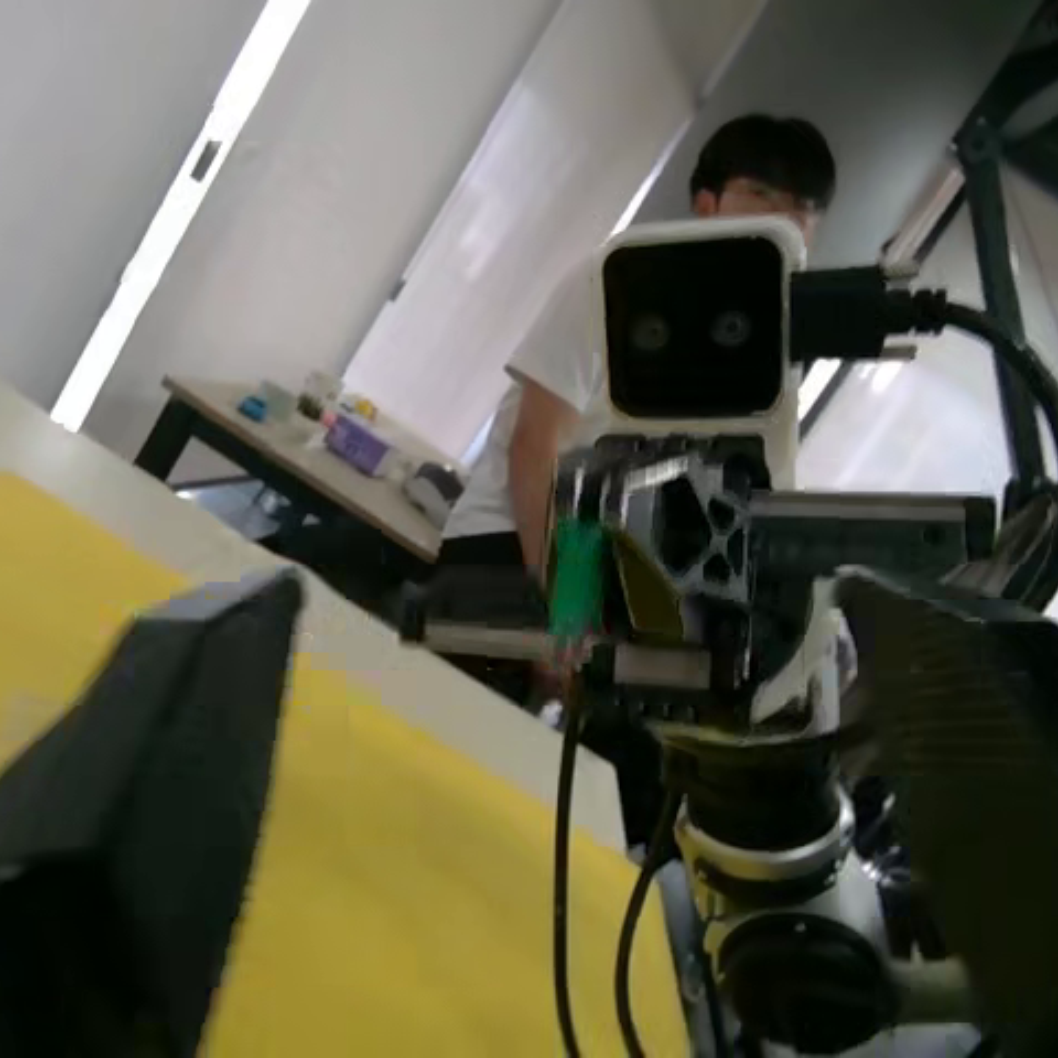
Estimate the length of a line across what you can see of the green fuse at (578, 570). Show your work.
True span ≈ 1.6 cm
Endpoints: (574, 637), (581, 522)
Span in pixels = √((581 - 574)² + (637 - 522)²) = 115 px
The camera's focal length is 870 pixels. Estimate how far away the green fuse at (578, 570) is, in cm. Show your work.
Depth = focal length × true span / span in pixels = 870 × 1.6 / 115 = 12.1 cm
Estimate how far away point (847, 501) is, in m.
0.180
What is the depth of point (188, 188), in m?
1.309
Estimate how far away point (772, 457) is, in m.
0.201
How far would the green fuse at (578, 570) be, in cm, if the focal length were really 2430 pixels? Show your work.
Depth = focal length × true span / span in pixels = 2430 × 1.6 / 115 = 33.8 cm
